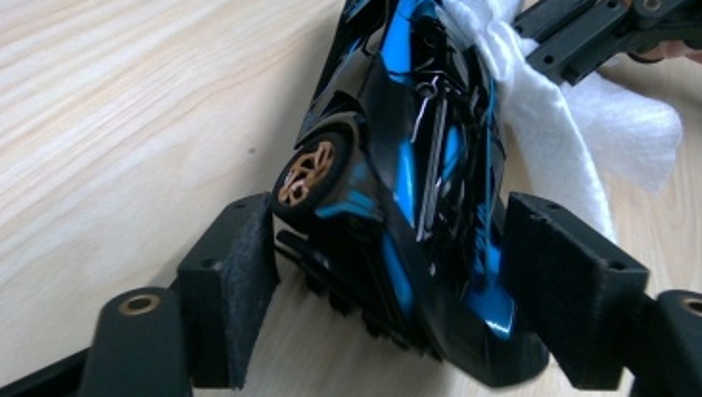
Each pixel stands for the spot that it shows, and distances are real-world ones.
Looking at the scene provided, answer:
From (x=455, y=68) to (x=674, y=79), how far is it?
27.6 centimetres

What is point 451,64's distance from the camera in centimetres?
9.9

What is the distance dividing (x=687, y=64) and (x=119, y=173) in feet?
1.26

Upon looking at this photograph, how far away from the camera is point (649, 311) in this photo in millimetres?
64

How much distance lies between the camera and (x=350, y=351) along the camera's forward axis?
4.40 inches

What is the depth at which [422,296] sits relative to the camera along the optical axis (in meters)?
0.08

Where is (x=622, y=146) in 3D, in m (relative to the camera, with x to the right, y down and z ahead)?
(0.107, -0.020, 0.163)

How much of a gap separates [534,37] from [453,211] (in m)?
0.08

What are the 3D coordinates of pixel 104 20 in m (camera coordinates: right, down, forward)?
(-0.083, -0.060, 0.140)

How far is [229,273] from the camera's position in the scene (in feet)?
0.22

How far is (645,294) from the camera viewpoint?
0.07m

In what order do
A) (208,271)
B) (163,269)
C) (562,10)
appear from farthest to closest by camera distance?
(562,10)
(163,269)
(208,271)

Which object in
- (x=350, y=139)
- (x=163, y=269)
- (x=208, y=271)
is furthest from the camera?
(x=163, y=269)

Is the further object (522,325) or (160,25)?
(160,25)

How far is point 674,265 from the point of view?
0.586 ft

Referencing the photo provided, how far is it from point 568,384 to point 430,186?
0.09 metres

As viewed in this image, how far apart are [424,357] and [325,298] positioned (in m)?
0.03

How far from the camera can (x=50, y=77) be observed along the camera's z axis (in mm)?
122

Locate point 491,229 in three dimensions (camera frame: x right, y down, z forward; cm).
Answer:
(3.3, 0.7, 9.7)

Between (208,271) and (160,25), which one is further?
(160,25)

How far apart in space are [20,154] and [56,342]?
0.05 meters

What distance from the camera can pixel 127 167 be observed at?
11.7 cm

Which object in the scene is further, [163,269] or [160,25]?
[160,25]
